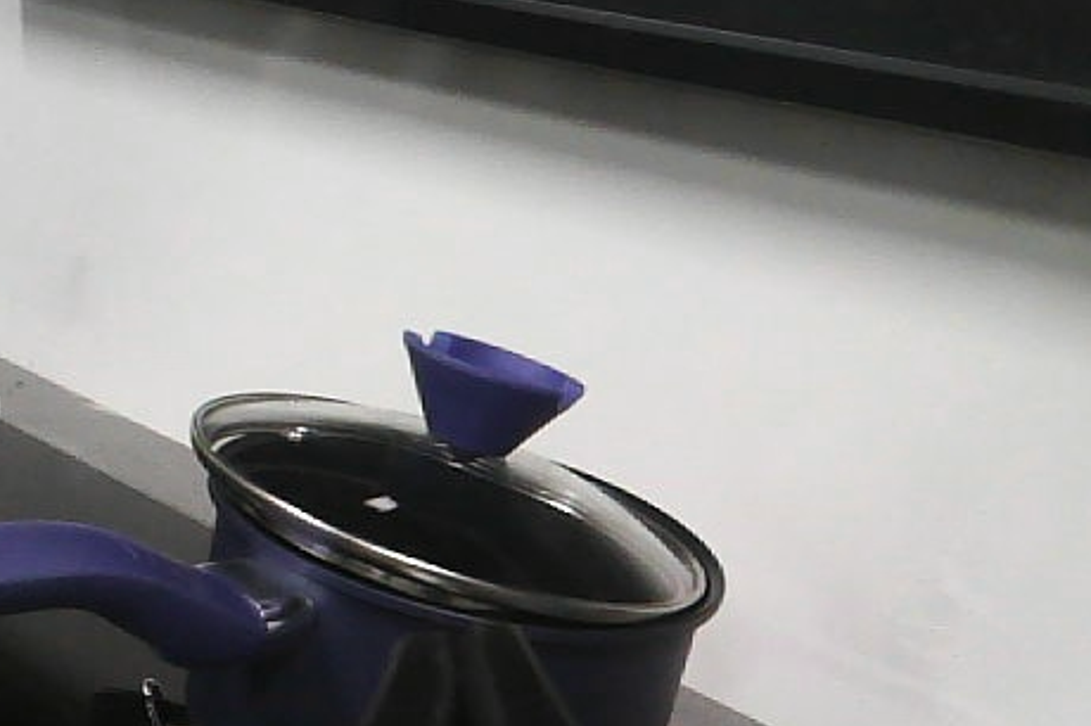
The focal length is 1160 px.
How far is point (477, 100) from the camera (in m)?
0.69
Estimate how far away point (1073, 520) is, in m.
0.54
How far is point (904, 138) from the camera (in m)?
0.56
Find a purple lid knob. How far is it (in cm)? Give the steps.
Location: (485, 392)
Endpoints: (463, 454), (498, 348)
Apparent span = sqrt((498 - 463)^2 + (454 - 348)^2) = 112 px
Real span ≈ 3.9 cm
Distance from the camera = focal length * real span / apparent span = 1160 * 3.9 / 112 = 40.4 cm
